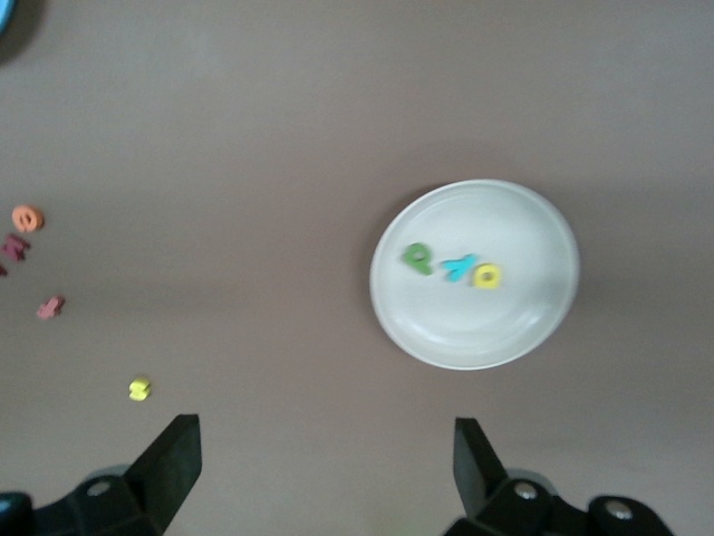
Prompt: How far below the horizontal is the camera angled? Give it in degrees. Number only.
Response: 70

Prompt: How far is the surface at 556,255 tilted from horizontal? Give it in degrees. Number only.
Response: 34

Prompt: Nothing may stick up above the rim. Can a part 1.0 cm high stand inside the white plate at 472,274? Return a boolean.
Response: true

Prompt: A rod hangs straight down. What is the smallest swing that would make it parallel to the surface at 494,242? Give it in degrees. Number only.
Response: 89

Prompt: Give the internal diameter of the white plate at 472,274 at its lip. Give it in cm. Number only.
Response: 18.9

